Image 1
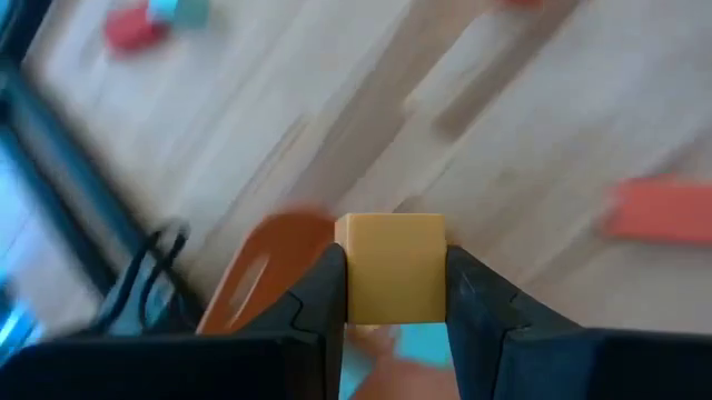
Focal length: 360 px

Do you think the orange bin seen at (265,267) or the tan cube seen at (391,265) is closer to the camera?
the tan cube
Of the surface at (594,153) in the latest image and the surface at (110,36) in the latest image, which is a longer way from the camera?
the surface at (110,36) in the latest image
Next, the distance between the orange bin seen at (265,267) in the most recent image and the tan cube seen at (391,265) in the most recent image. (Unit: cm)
13.1 cm
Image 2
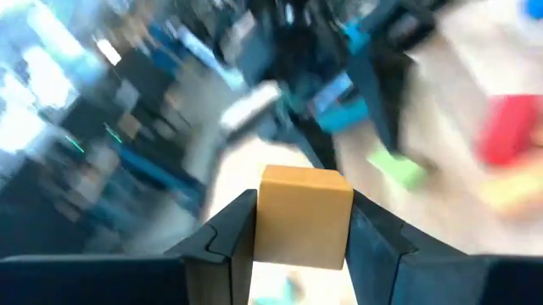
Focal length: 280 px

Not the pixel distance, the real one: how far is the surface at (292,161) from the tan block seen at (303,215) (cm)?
40.7 cm
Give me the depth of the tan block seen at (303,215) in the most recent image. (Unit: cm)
8.8 cm
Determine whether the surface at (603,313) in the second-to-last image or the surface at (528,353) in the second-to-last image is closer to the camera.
the surface at (528,353) in the second-to-last image
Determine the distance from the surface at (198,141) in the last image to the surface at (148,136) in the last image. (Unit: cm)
69.0 cm
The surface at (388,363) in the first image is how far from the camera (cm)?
23.5 cm
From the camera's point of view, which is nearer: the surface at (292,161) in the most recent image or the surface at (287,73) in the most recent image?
the surface at (287,73) in the most recent image
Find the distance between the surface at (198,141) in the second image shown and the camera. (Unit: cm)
383.9 cm
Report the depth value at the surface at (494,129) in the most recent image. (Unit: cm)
24.5 cm
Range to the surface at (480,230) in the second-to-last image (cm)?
22.9 cm
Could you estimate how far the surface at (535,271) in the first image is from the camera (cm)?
21.8 cm
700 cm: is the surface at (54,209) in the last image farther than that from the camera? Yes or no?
no
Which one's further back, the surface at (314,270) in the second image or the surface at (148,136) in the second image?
the surface at (148,136) in the second image
